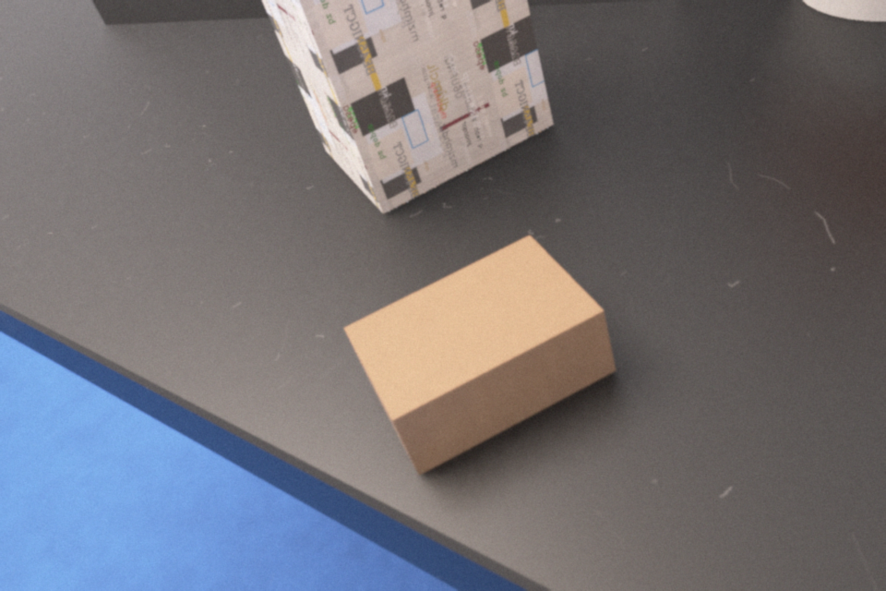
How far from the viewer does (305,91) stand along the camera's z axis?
34.3cm

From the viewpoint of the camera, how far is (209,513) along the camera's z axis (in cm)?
116.0

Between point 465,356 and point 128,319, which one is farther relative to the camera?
point 128,319

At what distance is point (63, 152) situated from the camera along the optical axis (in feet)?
1.490

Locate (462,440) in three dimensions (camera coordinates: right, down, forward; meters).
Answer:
(0.005, 0.039, 0.223)

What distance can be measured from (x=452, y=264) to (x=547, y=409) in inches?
3.03

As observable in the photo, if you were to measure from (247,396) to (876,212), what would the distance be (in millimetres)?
203

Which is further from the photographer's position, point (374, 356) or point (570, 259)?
point (570, 259)

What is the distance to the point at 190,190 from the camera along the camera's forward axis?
0.381 metres

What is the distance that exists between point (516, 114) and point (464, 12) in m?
0.048

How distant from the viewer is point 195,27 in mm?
551

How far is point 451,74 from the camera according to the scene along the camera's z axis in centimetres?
30.4

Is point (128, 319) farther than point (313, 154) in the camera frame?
No

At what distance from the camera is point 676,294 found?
9.73 inches

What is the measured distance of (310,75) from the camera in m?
0.313

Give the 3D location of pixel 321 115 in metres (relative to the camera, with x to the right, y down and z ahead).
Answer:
(-0.049, -0.073, 0.336)

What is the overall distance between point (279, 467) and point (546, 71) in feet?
0.714
